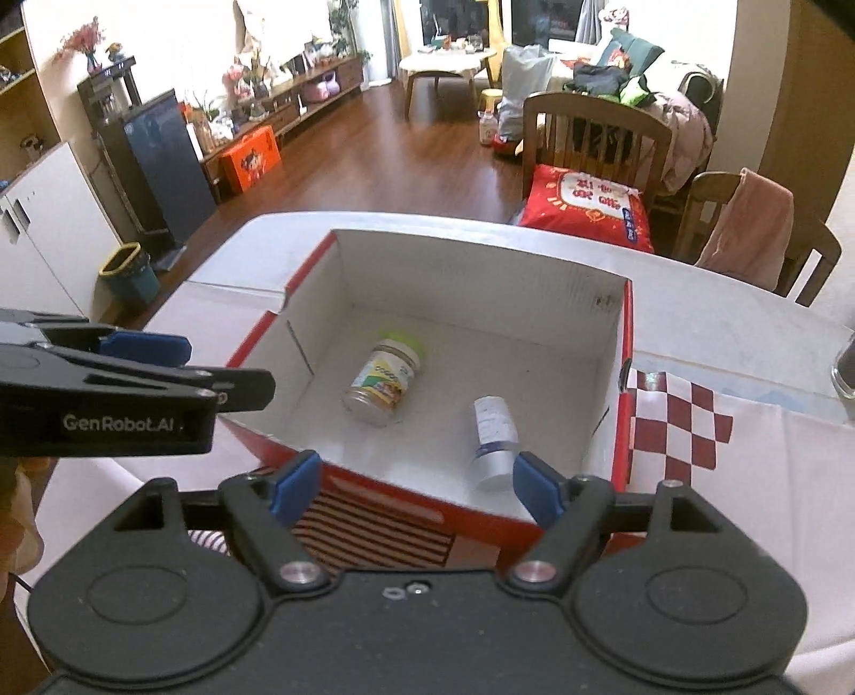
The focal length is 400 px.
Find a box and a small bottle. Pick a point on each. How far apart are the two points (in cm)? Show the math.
Box: pixel (535, 331), depth ~ 37.3 cm
Small bottle: pixel (393, 365), depth ~ 34.1 cm
Offset in the image plane ~ 13.8 cm
Depth offset = 37.3 - 34.1 = 3.2 cm
Total distance = sqrt(offset in the image plane**2 + depth offset**2) = sqrt(13.8**2 + 3.2**2) = 14.2 cm
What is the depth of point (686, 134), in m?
1.180
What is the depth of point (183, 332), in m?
0.458
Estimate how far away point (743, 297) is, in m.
0.409
